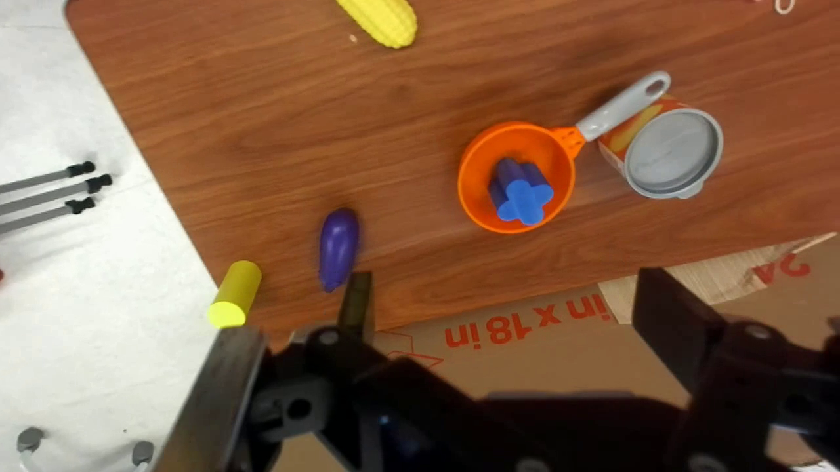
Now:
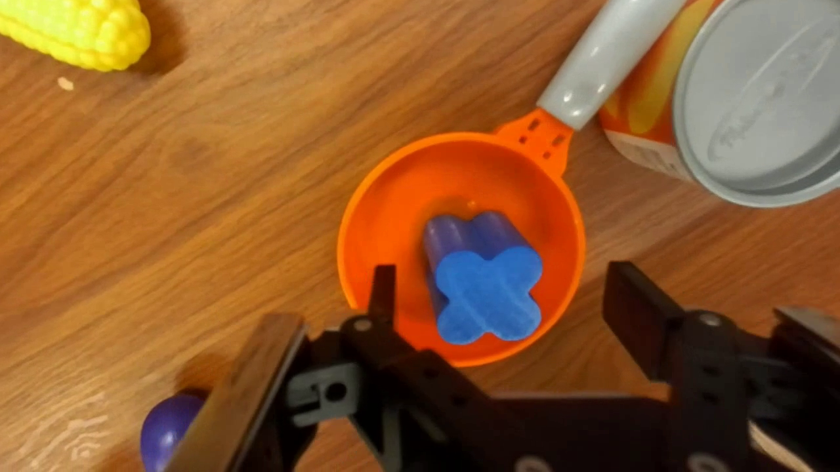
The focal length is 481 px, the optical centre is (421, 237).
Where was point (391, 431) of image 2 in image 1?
on the gripper
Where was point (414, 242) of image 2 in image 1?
[492, 167]
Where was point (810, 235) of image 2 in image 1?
[671, 217]
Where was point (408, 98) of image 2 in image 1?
[514, 96]
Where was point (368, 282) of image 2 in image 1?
[465, 180]
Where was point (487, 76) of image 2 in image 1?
[554, 98]
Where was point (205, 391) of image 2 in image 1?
[352, 212]
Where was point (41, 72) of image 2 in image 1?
[344, 28]
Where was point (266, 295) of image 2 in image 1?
[405, 172]
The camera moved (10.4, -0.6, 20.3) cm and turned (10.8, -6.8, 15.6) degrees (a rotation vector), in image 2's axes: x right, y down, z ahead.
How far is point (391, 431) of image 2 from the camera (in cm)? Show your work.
Same point in image 1: it moves with the camera, so can't triangulate
Depth by eye ≈ 10.2 cm
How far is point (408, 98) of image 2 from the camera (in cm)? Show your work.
Same point in image 1: (514, 96)
Lens distortion: small
Without the rotation = (514, 96) rotated by (-10.8, 6.8, -15.6) degrees = (540, 160)
Parallax in x = 540 − 408 = 132 px
Pixels from centre = 540 − 421 = 119 px
Depth = (focal length × move right − pixels from centre × move ahead) ÷ parallax = (481 × 10.4 − 119 × 20.3) ÷ 132 = (5002.4 − 2415.7) ÷ 132 = 2586.7 ÷ 132 = 19.6 cm
